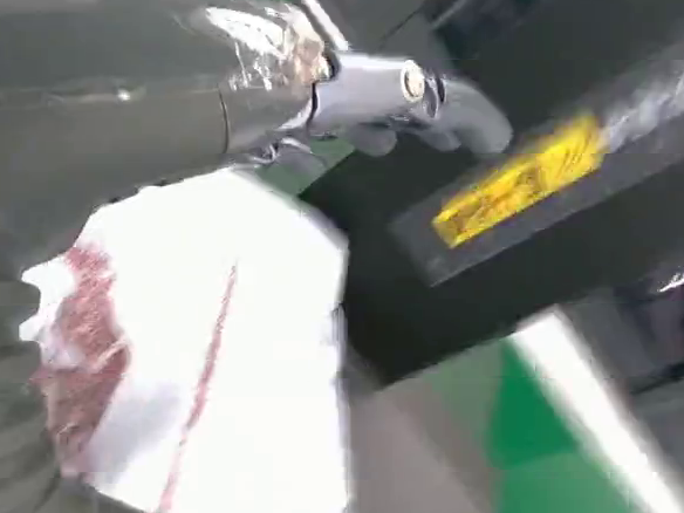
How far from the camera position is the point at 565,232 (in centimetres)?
25.6

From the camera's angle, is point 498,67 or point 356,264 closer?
point 498,67

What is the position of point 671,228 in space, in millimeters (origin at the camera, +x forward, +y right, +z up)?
(234, 163, 14)

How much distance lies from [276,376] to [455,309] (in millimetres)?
114

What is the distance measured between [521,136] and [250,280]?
0.177 meters

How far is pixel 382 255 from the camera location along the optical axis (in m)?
0.309

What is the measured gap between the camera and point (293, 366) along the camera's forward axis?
0.301 meters

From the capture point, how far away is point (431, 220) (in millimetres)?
284

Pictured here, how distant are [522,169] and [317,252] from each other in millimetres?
136

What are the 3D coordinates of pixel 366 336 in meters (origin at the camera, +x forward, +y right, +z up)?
(0.346, 0.017, -0.056)

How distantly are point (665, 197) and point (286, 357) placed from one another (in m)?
0.220

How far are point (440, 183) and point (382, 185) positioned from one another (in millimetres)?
34

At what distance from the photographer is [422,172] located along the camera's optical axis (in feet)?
0.893

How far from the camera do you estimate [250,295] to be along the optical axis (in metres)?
0.306

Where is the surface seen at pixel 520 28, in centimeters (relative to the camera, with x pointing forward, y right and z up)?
(22.0, 8.0, 10.3)

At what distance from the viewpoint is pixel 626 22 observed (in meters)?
0.203

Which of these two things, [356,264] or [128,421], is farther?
[356,264]

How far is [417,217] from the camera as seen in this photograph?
28.6 cm

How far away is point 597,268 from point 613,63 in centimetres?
10.4

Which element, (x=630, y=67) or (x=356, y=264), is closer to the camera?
(x=630, y=67)

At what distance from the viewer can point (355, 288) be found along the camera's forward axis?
0.329 meters
